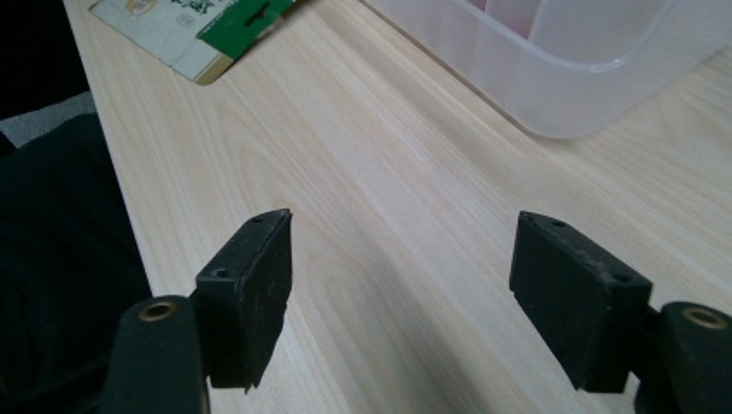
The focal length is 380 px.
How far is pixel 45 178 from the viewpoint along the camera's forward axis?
275mm

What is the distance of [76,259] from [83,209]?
40 millimetres

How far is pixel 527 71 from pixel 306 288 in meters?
0.127

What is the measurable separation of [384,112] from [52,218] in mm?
247

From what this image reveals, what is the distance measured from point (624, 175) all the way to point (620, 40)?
0.064m

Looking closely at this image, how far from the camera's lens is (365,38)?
0.241 m

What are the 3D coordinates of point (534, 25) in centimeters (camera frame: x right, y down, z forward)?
(6.4, -6.9, 14.1)

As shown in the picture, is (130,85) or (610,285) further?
(130,85)

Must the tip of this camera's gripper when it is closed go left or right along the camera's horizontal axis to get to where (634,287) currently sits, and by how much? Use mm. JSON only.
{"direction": "right", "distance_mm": 37}

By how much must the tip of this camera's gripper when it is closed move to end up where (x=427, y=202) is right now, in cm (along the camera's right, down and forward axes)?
(2.0, -0.8, 6.1)

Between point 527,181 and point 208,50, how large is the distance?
0.228 m

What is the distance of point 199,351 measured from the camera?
5.7 cm

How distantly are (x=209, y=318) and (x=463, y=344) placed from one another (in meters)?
0.102

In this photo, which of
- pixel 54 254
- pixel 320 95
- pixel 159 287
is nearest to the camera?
pixel 159 287

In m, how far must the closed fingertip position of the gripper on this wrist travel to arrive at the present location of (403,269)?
0.050

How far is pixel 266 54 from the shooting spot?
0.249 meters

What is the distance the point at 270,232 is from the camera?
0.287 feet

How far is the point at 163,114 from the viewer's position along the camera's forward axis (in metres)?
0.234

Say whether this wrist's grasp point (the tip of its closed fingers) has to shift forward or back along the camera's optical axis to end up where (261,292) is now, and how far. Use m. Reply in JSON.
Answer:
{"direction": "back", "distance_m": 0.036}

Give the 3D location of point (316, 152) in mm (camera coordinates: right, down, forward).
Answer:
(-26, -29, 198)

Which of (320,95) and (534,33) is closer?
(534,33)

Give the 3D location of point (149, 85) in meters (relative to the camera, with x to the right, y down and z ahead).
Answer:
(-0.146, -0.082, 0.253)

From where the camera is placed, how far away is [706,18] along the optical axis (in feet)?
0.469

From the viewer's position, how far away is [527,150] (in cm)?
17.9

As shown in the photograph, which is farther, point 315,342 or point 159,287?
point 159,287

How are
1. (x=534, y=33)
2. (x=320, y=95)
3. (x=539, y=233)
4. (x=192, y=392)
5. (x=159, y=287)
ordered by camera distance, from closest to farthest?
(x=192, y=392) < (x=539, y=233) < (x=534, y=33) < (x=159, y=287) < (x=320, y=95)

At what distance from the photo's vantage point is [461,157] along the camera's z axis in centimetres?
18.3
